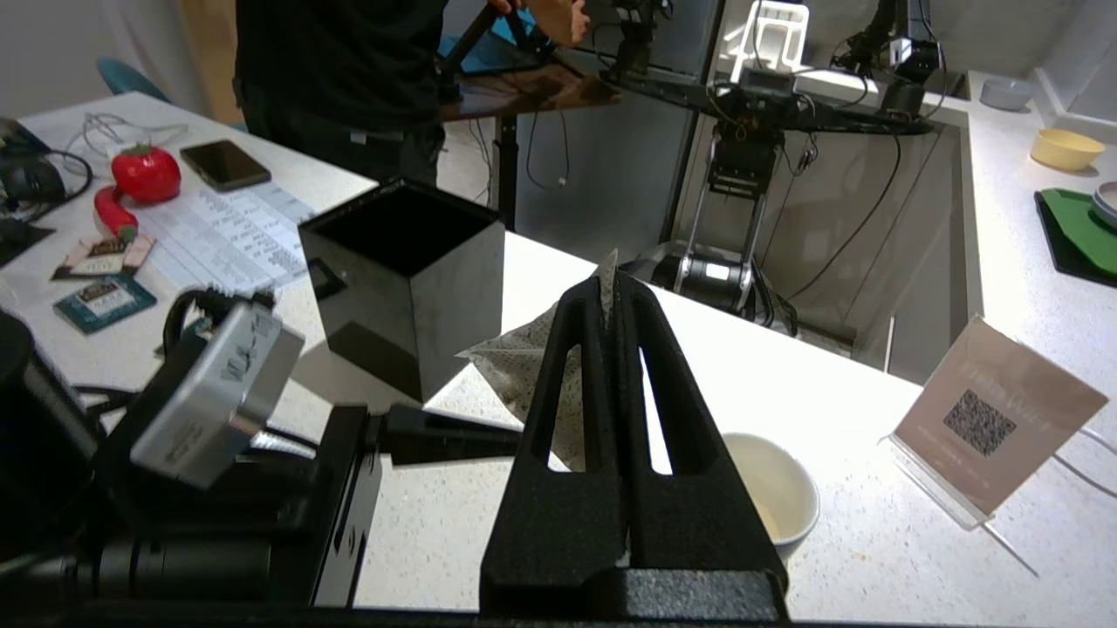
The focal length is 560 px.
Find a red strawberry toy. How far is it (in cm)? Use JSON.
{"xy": [145, 172], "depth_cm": 75.4}
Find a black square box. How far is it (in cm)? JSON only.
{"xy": [403, 278], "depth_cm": 44.6}
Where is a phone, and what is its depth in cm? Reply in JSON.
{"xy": [226, 164], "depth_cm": 86.6}
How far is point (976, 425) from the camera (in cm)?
46.6
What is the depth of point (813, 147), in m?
1.345
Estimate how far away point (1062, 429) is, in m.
0.409
